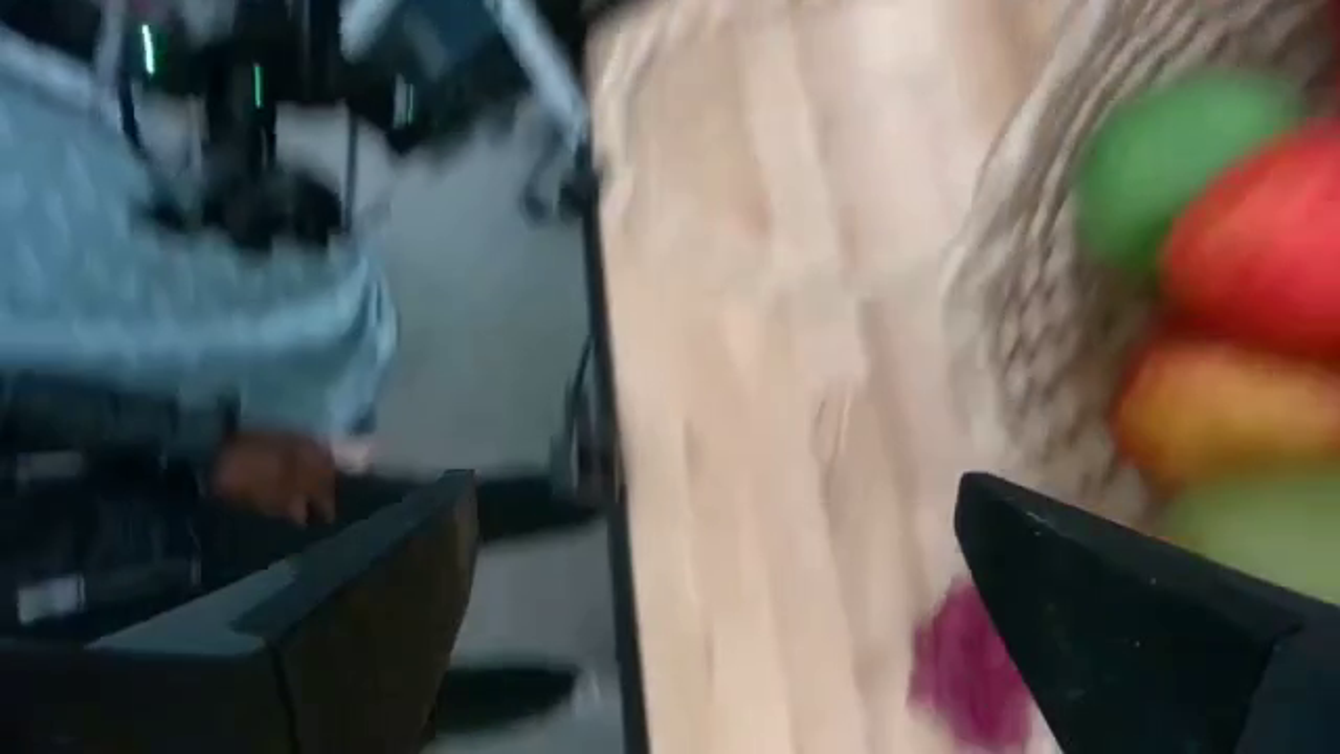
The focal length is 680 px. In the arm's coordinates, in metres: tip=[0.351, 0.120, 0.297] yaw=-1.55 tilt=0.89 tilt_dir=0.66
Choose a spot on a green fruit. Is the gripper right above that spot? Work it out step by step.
Green fruit: at (1179, 132)
Where the gripper would land: (1040, 569)
Gap right in the image ≈ 0.088 m
Gap up in the image ≈ 0.163 m
Image right, in the arm's axes = (cos(yaw), sin(yaw)) = (cos(-1.55), sin(-1.55)) = (0.021, -1.000)
Image up, in the arm's axes = (-sin(yaw), cos(yaw)) = (1.000, 0.021)
Move = gap right × image right + gap up × image up = 0.088 × (0.021, -1.000) + 0.163 × (1.000, 0.021) = (0.165, -0.085) m
Goal = tip + move = (0.351, 0.120) + (0.165, -0.085) = (0.516, 0.035) m
Distance to move = √(0.165² + (-0.085)²) = 0.186 m
Lined up (within 0.02 m)? 0.186 ≥ 0.02, so no
